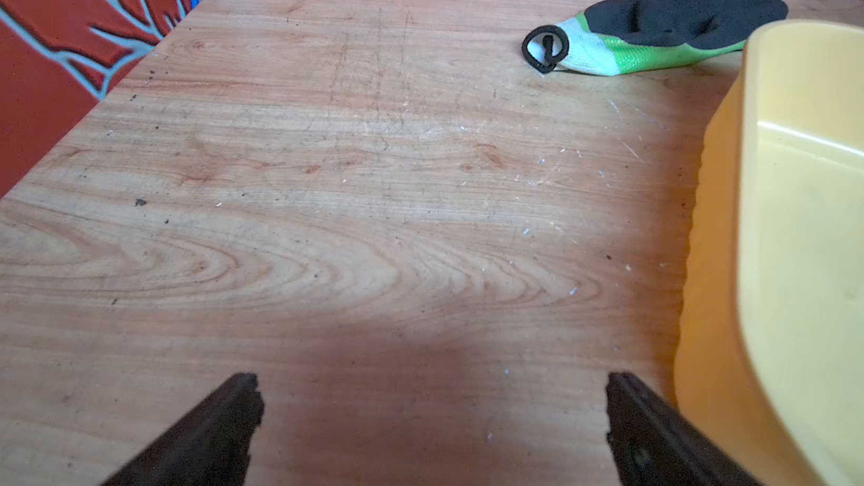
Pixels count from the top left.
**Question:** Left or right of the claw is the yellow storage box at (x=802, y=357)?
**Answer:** Confirmed: right.

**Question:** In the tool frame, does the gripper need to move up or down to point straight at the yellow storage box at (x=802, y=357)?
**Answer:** It's down.

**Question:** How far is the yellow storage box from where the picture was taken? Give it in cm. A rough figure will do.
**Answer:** It's roughly 16 cm from the lens.

